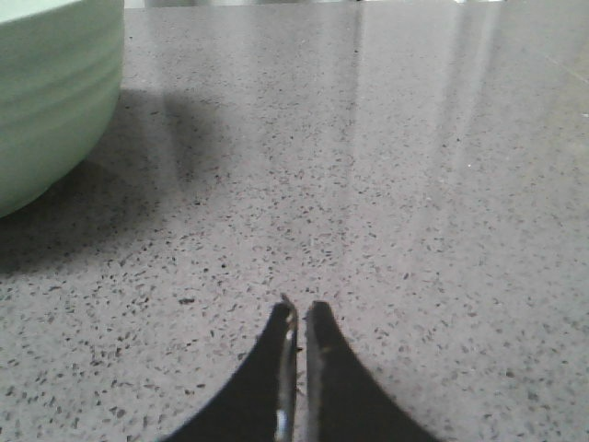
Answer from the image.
Q: Verify: the spot at pixel (x=55, y=175) has smaller depth from the camera than the spot at pixel (x=258, y=407).
A: nope
Q: Work out how far the spot at pixel (x=440, y=234) is from the camera's viewpoint. Round it.
A: around 21 cm
Q: What distance is the spot at pixel (x=484, y=298) from the camera at? Round it.
A: around 18 cm
Q: If I'm looking through this camera, how far away is the spot at pixel (x=26, y=412)? Round it.
A: around 14 cm
Q: In terms of depth, which comes first from the camera: the spot at pixel (x=297, y=295) or the spot at pixel (x=278, y=400)?
A: the spot at pixel (x=278, y=400)
